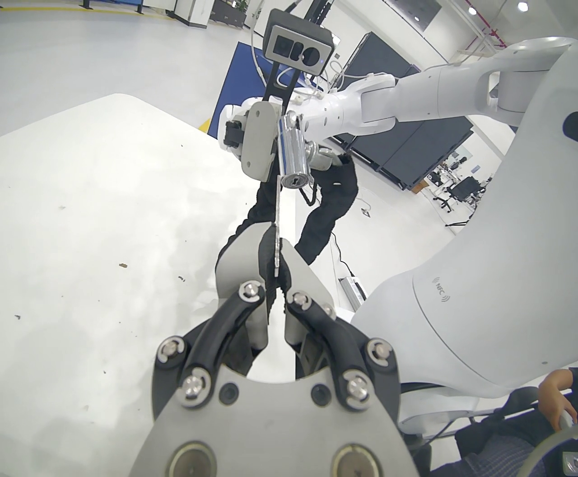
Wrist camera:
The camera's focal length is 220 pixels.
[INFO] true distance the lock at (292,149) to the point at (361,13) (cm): 663
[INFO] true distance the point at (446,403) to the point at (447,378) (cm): 7
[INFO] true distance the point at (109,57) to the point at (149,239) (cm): 283
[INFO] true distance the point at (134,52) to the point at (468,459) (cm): 394
